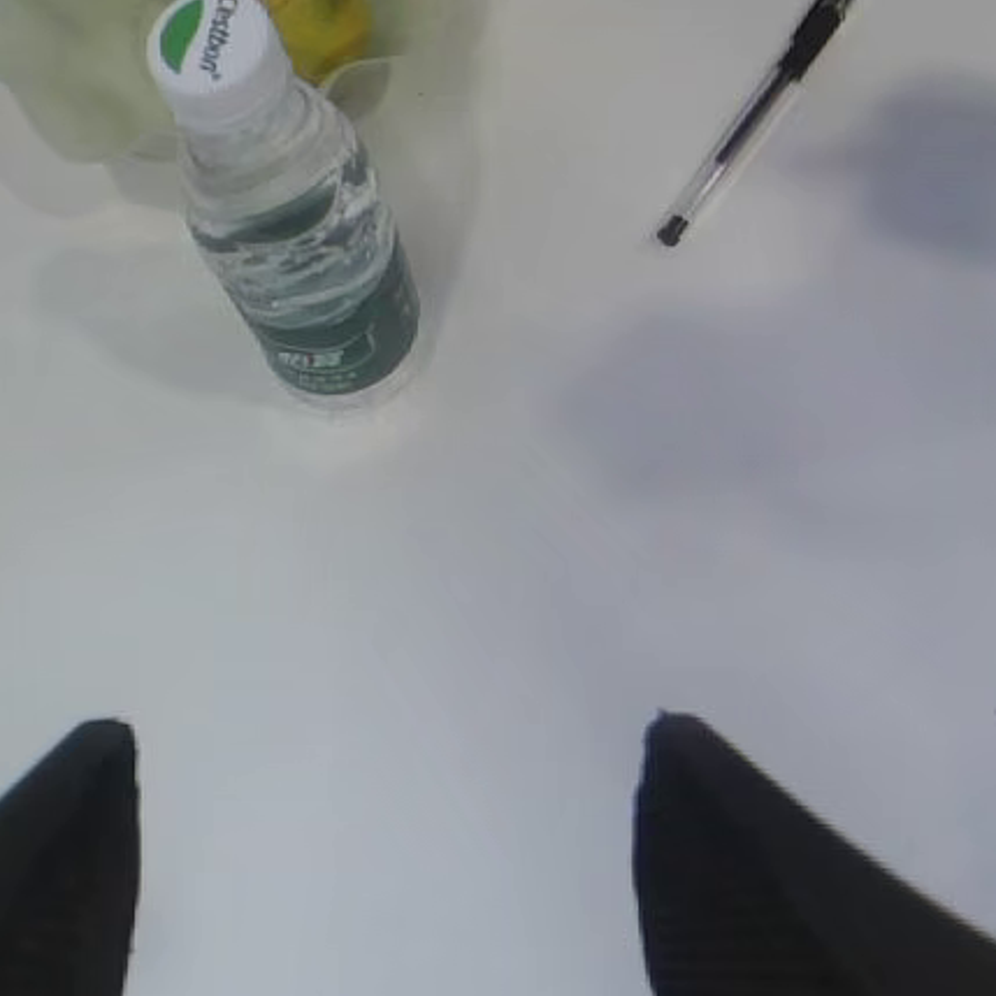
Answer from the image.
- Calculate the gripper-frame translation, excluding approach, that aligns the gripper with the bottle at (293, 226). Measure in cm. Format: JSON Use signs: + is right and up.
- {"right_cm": -2.3, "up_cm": 3.0}
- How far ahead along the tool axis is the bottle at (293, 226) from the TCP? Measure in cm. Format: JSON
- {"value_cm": 22.2}
